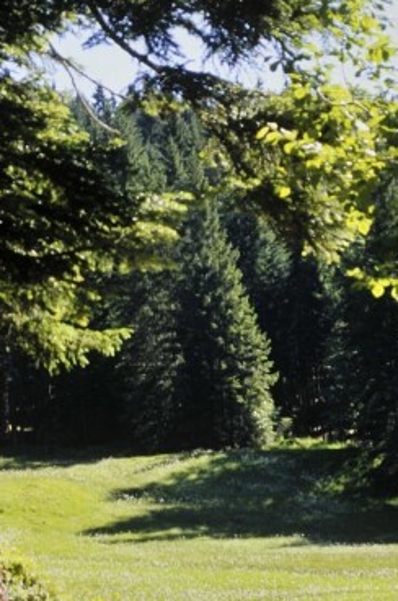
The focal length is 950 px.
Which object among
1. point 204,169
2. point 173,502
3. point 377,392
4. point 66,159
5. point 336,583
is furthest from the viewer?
point 377,392

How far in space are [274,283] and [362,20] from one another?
42739mm

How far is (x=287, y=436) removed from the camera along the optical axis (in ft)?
147

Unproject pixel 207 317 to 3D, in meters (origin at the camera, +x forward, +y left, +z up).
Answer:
(30.44, -0.29, -0.56)

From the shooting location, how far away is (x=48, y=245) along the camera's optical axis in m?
8.93

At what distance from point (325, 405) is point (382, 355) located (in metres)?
7.32

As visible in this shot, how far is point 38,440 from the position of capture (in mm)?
32802

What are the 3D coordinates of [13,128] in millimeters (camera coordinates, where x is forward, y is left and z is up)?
(8162, 1531, 1408)

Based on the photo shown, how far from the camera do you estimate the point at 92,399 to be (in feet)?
103

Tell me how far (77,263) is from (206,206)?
192 cm

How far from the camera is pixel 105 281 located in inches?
433

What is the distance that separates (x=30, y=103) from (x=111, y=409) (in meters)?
22.5

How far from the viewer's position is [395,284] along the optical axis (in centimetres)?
631

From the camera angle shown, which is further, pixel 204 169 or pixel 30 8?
pixel 204 169

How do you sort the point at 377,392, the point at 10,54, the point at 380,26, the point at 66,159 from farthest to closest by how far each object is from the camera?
1. the point at 377,392
2. the point at 10,54
3. the point at 66,159
4. the point at 380,26

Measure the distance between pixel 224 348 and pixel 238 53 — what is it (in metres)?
20.6

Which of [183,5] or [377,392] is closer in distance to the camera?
[183,5]

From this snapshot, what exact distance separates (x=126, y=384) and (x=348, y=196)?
78.6ft

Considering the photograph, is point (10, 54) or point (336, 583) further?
point (336, 583)

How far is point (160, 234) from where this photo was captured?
980 cm

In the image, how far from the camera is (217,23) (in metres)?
9.52

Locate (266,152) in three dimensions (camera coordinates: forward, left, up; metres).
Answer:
(10.33, -0.73, 1.55)

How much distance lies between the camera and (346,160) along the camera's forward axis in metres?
5.99
